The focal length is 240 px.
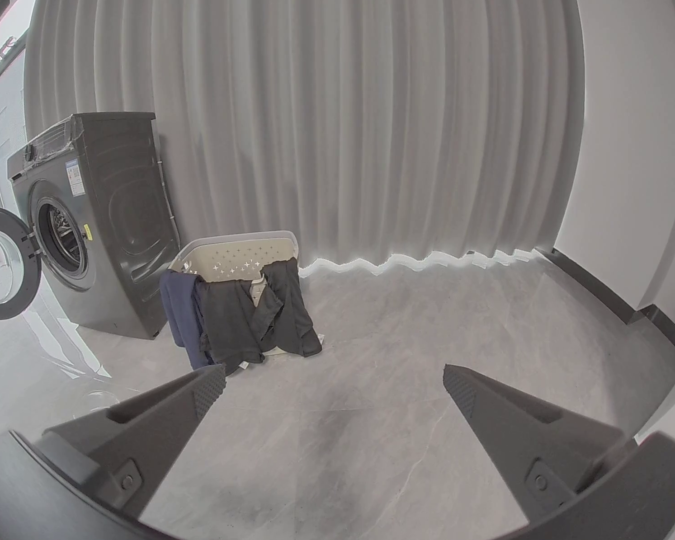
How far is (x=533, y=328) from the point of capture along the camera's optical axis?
0.825 meters

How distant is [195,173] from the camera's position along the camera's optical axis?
0.991 metres

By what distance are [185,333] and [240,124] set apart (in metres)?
0.890

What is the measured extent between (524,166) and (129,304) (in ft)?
6.274

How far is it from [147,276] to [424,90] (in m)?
1.392

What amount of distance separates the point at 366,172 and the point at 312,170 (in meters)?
0.250

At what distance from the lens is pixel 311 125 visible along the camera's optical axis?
883 mm

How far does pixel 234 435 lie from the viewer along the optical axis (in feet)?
1.736

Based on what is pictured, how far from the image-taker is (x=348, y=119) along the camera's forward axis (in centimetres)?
87.0

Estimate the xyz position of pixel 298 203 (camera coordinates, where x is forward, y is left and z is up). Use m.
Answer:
(1.030, 0.175, 0.302)

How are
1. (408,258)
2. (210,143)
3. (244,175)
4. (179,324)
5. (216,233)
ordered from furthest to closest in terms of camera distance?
(408,258)
(216,233)
(244,175)
(210,143)
(179,324)

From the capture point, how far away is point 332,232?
3.816ft

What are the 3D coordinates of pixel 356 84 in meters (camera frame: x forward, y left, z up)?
(0.795, -0.083, 0.755)

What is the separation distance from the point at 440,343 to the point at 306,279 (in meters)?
0.678

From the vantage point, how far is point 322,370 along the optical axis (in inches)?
28.73

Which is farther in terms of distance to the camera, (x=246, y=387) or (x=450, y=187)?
(x=450, y=187)

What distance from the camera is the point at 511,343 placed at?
77.3 cm

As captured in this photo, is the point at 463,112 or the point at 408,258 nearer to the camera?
the point at 463,112

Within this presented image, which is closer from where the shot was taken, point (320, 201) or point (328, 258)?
point (320, 201)

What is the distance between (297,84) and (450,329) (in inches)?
45.00

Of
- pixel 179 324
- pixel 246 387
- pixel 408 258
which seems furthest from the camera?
pixel 408 258

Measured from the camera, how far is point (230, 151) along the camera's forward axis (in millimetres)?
960

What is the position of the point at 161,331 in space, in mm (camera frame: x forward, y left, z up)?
(820, 722, -270)
